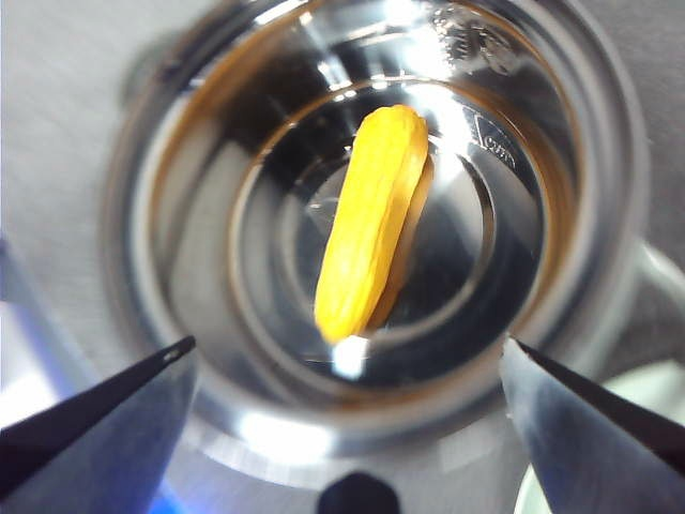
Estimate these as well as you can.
Q: How much do I need to move up or down, in my own frame, to center the gripper on the corn at (391, 141)? Roughly is fine. Write numbers in words.
A: four centimetres up
Q: Where is the corn at (391, 141) left-right relative to the gripper fingers, and how far? Roughly is fine. Write numbers in words.
A: two centimetres to the right
Q: Moving forward 30 centimetres along where it's aimed, does the hand stay short of the corn at (391, 141)? True or false?
A: false
